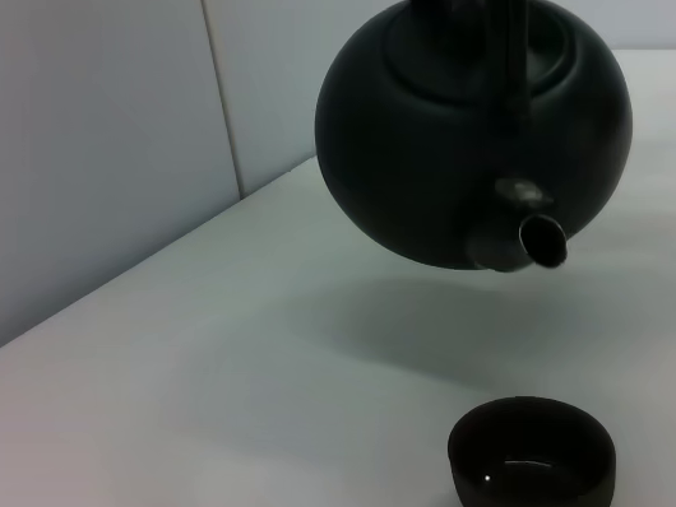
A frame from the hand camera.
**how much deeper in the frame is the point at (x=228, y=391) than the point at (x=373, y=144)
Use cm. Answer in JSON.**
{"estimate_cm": 7.8}

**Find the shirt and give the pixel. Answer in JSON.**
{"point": null}

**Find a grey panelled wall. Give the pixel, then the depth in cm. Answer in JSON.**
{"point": [78, 119], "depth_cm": 43.3}

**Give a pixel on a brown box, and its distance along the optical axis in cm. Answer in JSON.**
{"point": null, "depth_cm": null}

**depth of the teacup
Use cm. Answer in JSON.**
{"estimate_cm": 27.2}

